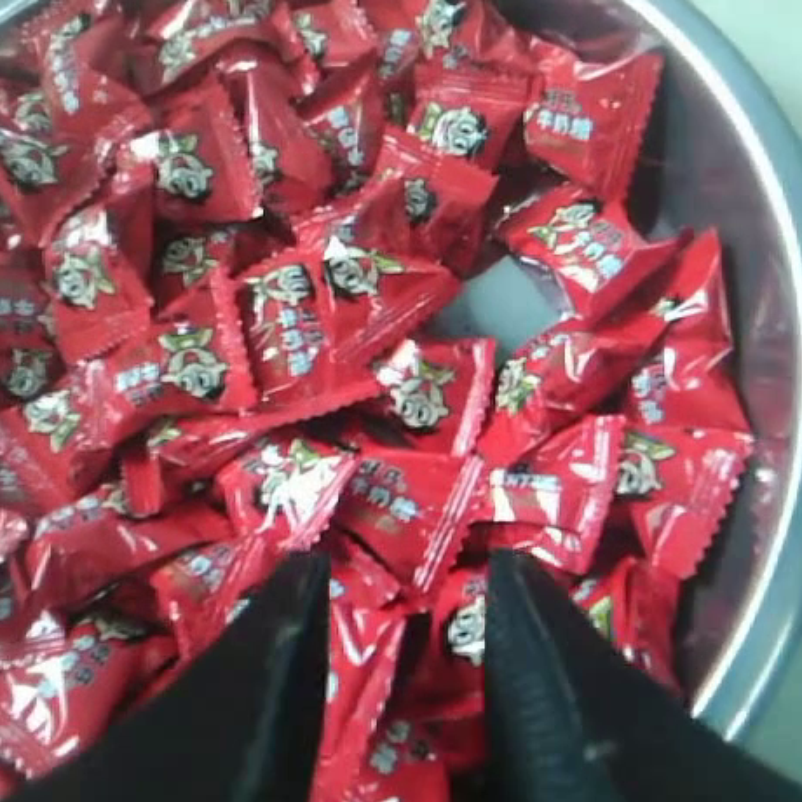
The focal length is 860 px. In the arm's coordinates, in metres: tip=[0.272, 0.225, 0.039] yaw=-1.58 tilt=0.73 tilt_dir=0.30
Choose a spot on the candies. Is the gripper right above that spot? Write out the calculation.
Candies: pixel (295, 333)
Going straight down, the gripper lands at: (452, 624)
Error right in the image ~ -0.034 m
Error up in the image ~ 0.058 m
Image right, in the arm's axes = (cos(yaw), sin(yaw)) = (cos(-1.58), sin(-1.58)) = (-0.009, -1.000)
Image up, in the arm's axes = (-sin(yaw), cos(yaw)) = (1.000, -0.009)
Move = error right * image right + error up * image up = -0.034 * (-0.009, -1.000) + 0.058 * (1.000, -0.009) = (0.058, 0.033) m
Target = tip + move = (0.272, 0.225) + (0.058, 0.033) = (0.330, 0.258) m
Length of the move = sqrt(0.058**2 + 0.033**2) = 0.067 m
Lined up (within 0.02 m)? 0.067 >= 0.02, so no
